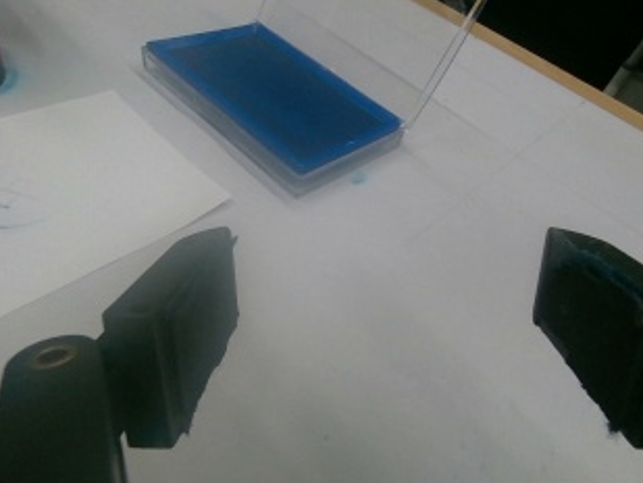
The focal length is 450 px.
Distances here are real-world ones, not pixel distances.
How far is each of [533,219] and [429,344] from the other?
4.66 inches

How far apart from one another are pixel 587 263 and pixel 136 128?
8.79 inches

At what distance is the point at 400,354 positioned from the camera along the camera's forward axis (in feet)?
0.582

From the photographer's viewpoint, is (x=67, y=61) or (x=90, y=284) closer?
(x=90, y=284)

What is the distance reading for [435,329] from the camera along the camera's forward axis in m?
0.189

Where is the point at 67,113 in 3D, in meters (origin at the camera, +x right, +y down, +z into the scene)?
(-0.127, -0.065, 0.236)

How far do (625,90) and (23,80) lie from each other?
5.605 ft

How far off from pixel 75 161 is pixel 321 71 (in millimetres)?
150

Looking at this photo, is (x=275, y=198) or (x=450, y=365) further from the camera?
(x=275, y=198)

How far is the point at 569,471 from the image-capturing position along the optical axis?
15.7 centimetres

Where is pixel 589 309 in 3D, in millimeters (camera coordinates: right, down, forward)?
(49, 12, 80)

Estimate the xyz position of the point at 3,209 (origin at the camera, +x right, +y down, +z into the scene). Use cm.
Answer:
(-12.7, -1.3, 18.9)

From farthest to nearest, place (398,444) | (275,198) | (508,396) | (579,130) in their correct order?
(579,130)
(275,198)
(508,396)
(398,444)

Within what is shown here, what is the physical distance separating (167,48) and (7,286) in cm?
16.5

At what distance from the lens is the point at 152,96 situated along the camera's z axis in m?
0.259

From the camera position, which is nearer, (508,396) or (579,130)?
(508,396)

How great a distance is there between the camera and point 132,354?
0.219 ft

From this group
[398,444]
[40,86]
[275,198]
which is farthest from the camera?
[40,86]

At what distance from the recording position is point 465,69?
37.3 cm

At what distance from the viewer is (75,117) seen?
235mm

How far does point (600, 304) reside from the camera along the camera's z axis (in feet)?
0.252

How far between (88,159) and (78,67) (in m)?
0.082

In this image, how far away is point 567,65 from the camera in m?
1.540
